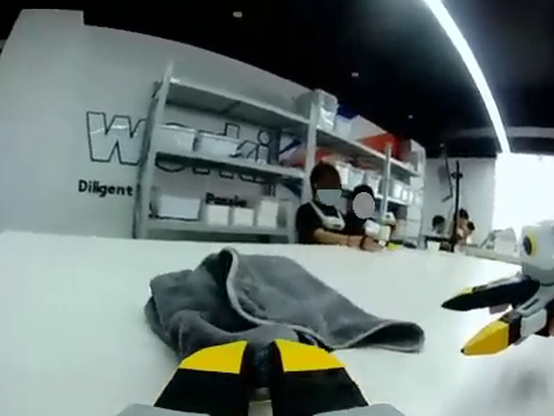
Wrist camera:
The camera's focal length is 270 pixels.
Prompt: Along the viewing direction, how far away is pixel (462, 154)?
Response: I'd say 5.23 m.

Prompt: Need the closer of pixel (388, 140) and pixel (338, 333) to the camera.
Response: Pixel (338, 333), I think.

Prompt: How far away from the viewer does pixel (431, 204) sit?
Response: I'd say 5.34 m.

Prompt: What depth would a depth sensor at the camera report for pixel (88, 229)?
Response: Pixel (88, 229) sits about 2.02 m away.

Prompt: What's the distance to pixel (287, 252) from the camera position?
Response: Its depth is about 1.00 m.

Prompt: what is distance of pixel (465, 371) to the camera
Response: 0.22 m.

